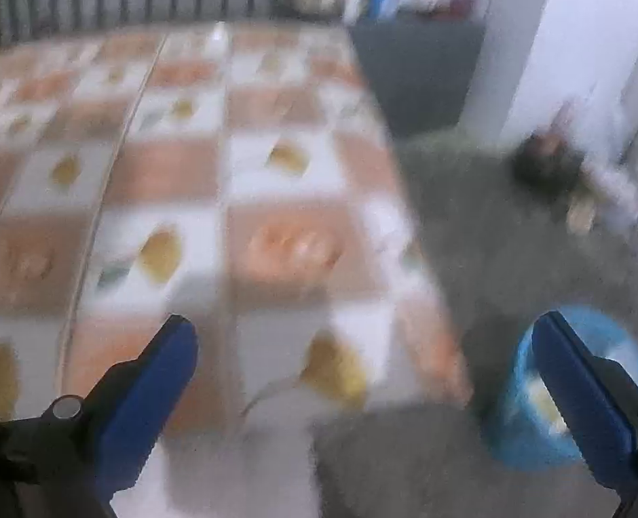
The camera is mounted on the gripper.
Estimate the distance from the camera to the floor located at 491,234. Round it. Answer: 100 cm.
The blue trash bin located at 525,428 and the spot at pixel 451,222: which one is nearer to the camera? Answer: The blue trash bin located at 525,428.
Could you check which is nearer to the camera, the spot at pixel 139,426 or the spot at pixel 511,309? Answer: The spot at pixel 139,426.
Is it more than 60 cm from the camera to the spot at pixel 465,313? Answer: Yes.
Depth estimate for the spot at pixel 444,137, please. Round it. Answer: 129 cm.
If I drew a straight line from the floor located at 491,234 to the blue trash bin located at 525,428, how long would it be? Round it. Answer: 60 cm.
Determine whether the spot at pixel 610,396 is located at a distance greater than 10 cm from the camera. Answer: No.
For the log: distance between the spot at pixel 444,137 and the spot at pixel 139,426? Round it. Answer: 136 cm.
